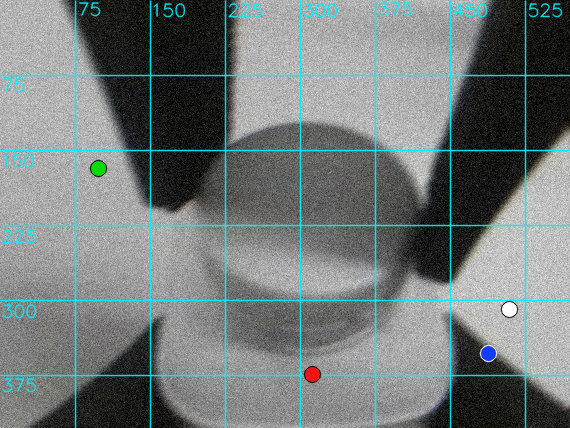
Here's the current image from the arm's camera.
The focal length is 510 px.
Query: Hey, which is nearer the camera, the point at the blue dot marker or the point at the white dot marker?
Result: the point at the blue dot marker
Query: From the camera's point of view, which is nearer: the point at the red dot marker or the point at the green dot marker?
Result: the point at the red dot marker
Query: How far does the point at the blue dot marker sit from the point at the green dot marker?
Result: approximately 184 millimeters
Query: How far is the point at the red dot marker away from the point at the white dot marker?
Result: approximately 132 millimeters
